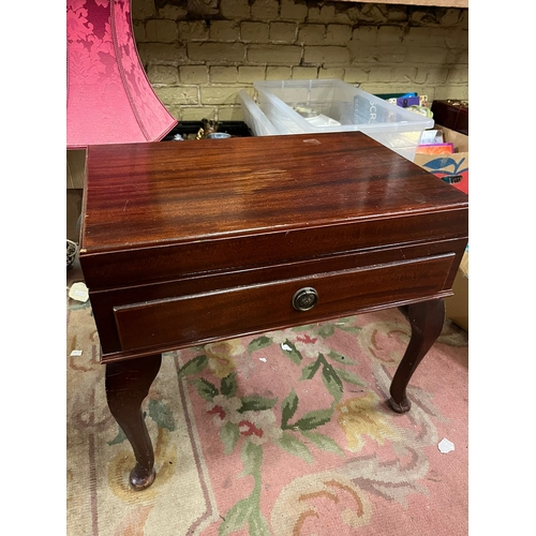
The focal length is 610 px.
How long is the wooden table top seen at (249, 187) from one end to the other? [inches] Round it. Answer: 21 inches
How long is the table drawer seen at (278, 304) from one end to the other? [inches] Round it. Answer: 18 inches
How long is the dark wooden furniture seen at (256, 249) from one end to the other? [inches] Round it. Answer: 21 inches
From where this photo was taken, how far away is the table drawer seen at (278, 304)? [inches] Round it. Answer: 33 inches
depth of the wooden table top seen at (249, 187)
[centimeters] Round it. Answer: 86 centimeters
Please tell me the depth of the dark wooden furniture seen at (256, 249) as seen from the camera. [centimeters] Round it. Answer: 78 centimeters
